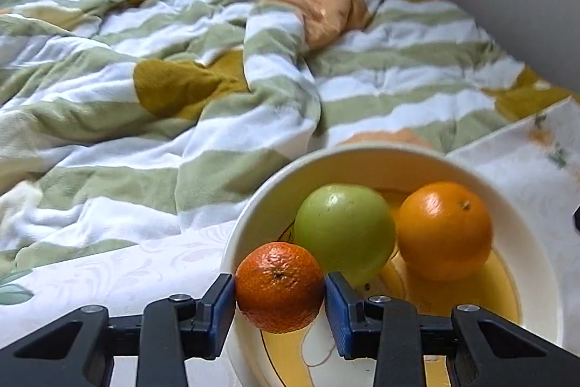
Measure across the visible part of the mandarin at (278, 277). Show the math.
Real size ≈ 3.4 cm
Edges: (275, 242), (284, 334)
Apparent size = √((284 − 275)² + (334 − 242)²) = 92 px
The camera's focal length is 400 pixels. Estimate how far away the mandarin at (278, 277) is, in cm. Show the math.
Distance from the camera = focal length × real size ÷ apparent size = 400 × 3.4 ÷ 92 = 14.8 cm
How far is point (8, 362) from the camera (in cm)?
6.2
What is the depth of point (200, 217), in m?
0.419
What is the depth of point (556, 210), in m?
0.268
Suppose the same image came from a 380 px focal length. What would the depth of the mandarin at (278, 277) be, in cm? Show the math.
Distance from the camera = focal length × real size ÷ apparent size = 380 × 3.4 ÷ 92 = 14.0 cm
